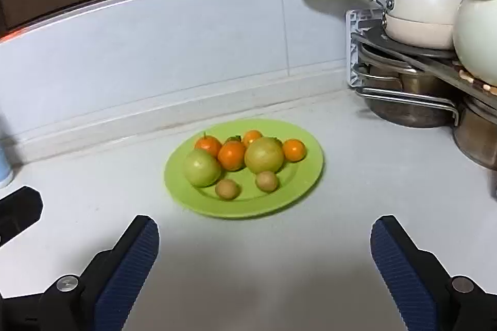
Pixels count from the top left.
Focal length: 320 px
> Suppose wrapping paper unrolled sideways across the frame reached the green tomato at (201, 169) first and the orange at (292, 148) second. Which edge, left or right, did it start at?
Left.
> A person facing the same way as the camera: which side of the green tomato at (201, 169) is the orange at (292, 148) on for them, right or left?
Right.
